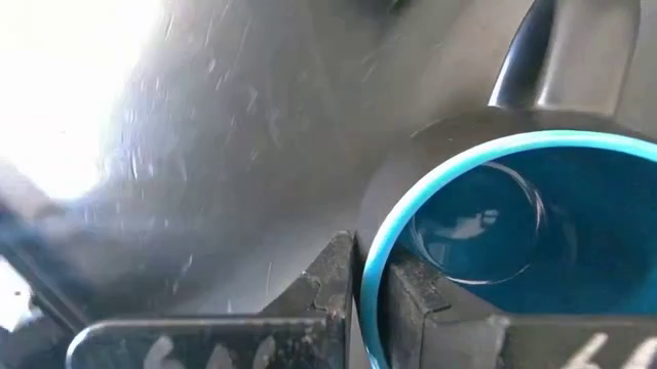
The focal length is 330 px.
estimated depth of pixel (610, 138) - 7.0 cm
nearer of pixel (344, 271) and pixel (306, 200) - Pixel (344, 271)
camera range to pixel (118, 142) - 25.4 cm
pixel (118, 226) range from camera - 26.5 cm
